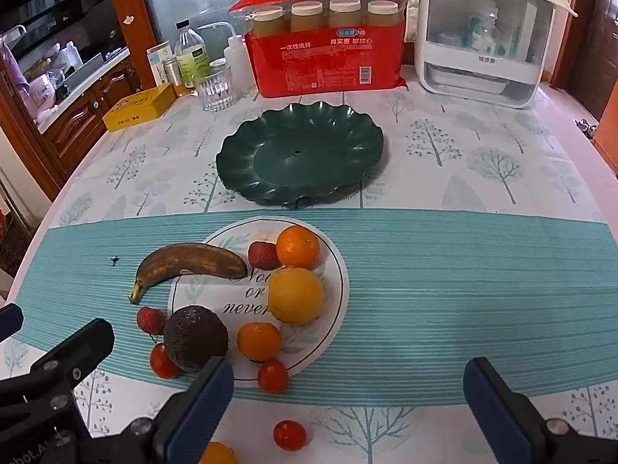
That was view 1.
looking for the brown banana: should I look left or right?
left
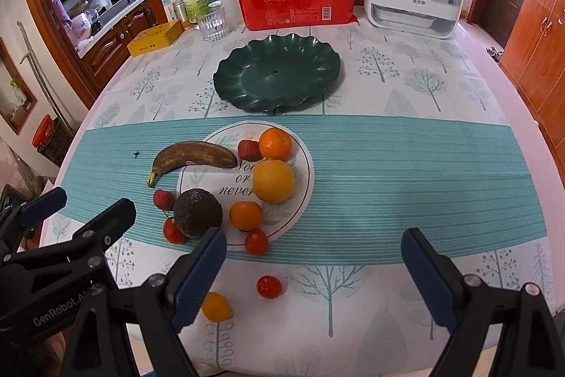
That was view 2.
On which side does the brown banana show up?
left
